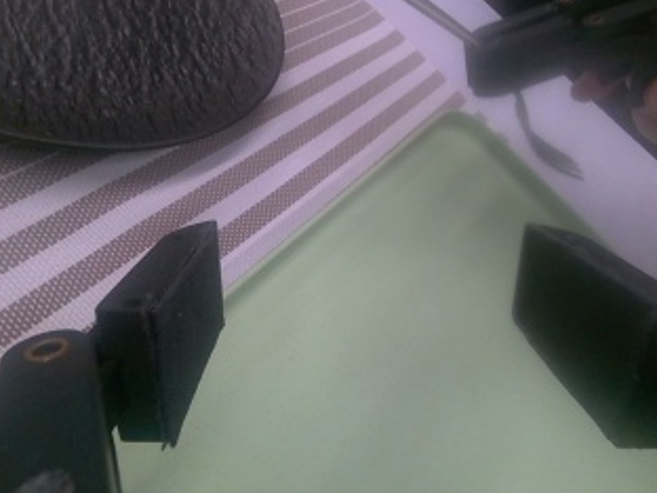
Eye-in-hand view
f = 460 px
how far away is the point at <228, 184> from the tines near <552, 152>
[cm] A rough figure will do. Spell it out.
Twenty-eight centimetres

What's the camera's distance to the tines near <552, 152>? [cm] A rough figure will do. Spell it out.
Thirty-seven centimetres

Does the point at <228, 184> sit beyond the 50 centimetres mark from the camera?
No

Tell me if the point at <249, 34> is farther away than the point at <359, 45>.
No

